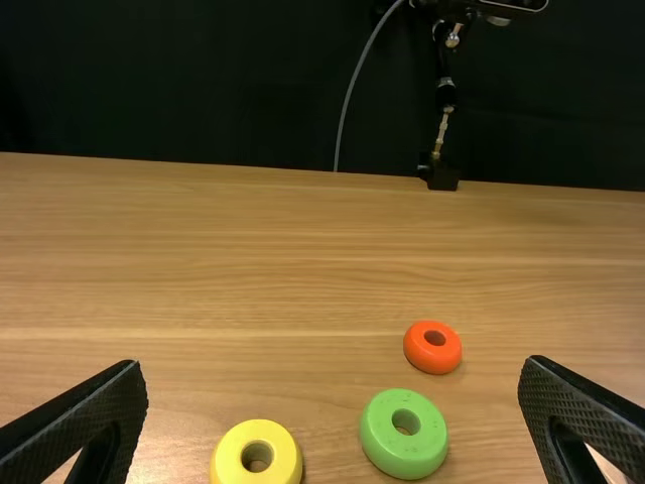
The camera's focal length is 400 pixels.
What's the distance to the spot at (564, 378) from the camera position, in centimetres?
Roughly 7.1 cm from the viewpoint.
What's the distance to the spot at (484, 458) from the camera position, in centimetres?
Roughly 23.7 cm from the viewpoint.
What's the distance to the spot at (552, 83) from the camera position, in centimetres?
Roughly 68.4 cm from the viewpoint.
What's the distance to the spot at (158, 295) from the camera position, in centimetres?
Roughly 33.0 cm from the viewpoint.
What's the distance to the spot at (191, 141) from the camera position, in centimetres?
Roughly 63.2 cm from the viewpoint.
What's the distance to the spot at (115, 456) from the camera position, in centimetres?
Roughly 6.9 cm from the viewpoint.
